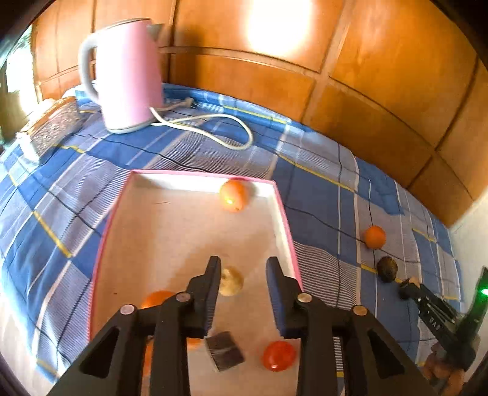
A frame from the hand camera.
How far should the jaws open to grab the orange-red fruit at 233,196?
A) 0.9cm
B) 3.1cm
C) 1.6cm

B)

Find the distance between the pink kettle at 123,73 and the dark cube at 225,350.
A) 41.3cm
B) 66.4cm

A)

how far away is the small tan round fruit at 231,282 from the camera in this shot
A) 6.3cm
B) 15.0cm
C) 4.1cm
D) 9.8cm

B)

Could you work out the distance between the pink-rimmed tray at 281,214 and the orange-red fruit at 233,196?
A) 25.9cm
B) 12.3cm
C) 5.8cm
D) 2.8cm

C)

